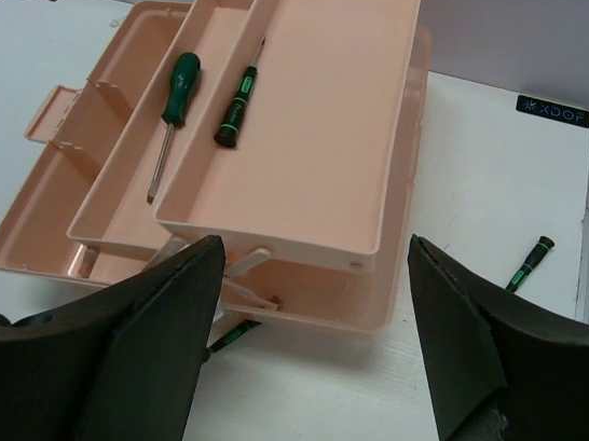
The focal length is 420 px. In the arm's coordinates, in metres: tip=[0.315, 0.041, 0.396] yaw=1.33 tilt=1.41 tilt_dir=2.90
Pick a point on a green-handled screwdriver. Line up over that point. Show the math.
Green-handled screwdriver: pixel (186, 72)
Going straight down, the gripper lands at: (341, 379)
Offset right in the picture ≈ -0.163 m
Offset up in the picture ≈ 0.286 m
Picture right, in the arm's axes = (cos(yaw), sin(yaw)) = (cos(1.33), sin(1.33)) = (0.238, 0.971)
Picture up, in the arm's axes = (-sin(yaw), cos(yaw)) = (-0.971, 0.238)
Move = offset right × picture right + offset up × picture up = -0.163 × (0.238, 0.971) + 0.286 × (-0.971, 0.238) = (-0.316, -0.090) m
Target = tip + move = (0.315, 0.041) + (-0.316, -0.090) = (-0.001, -0.049) m
Length of the move = √((-0.316)² + (-0.090)²) = 0.329 m
Lined up already (within 0.02 m)? 0.329 ≥ 0.02, so no
